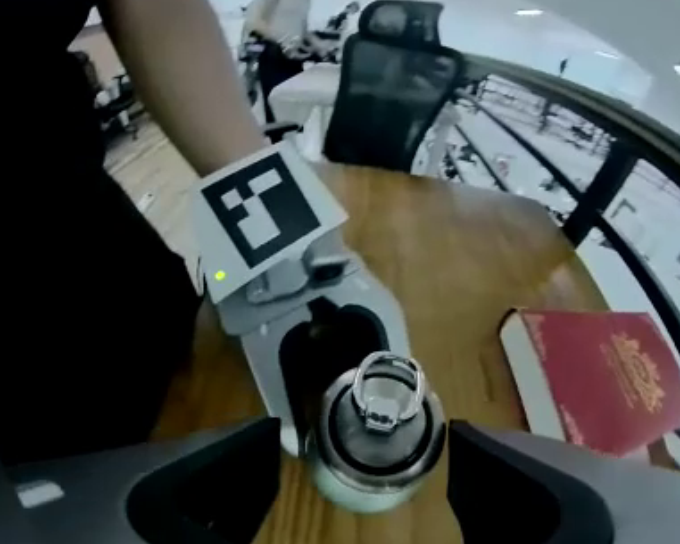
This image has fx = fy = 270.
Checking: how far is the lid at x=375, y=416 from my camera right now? Approx. 9.2 cm
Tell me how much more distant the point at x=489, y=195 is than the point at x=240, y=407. Approx. 30.8 cm
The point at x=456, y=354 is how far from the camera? Approx. 26.2 cm
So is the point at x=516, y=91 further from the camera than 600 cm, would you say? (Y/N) N
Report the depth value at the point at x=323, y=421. Approx. 9.8 cm
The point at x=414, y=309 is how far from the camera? Approx. 30.0 cm
